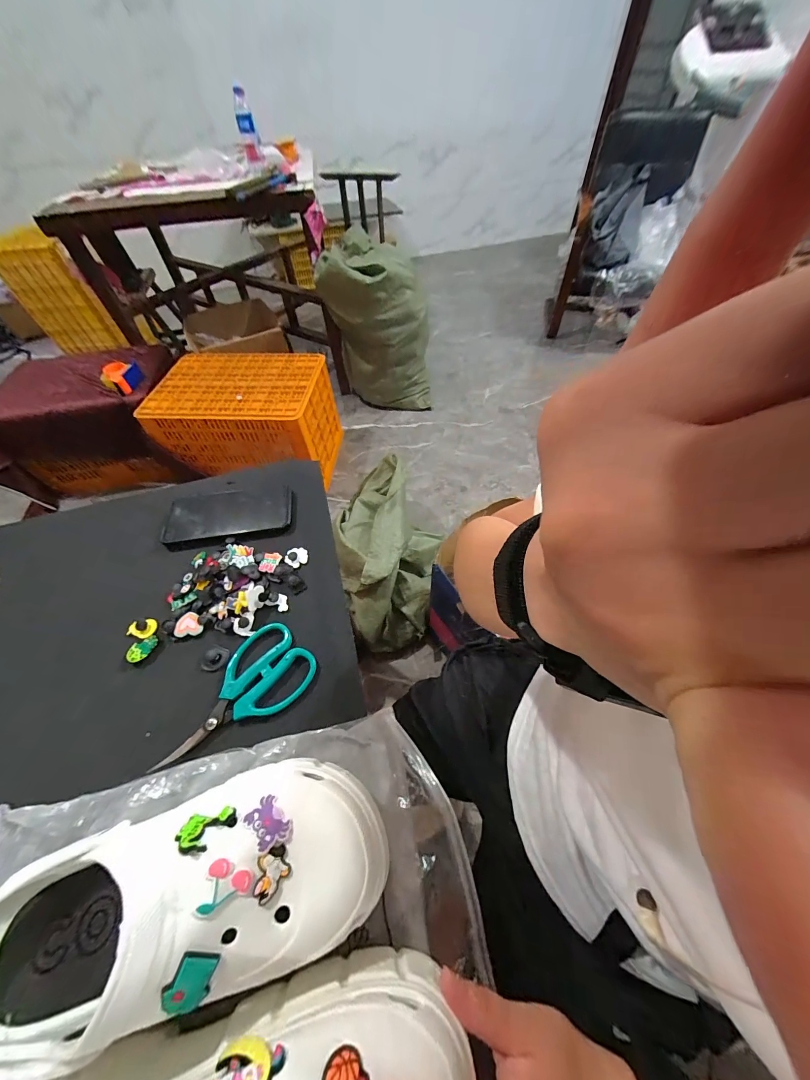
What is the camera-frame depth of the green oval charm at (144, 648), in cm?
36.5
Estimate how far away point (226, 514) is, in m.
0.46
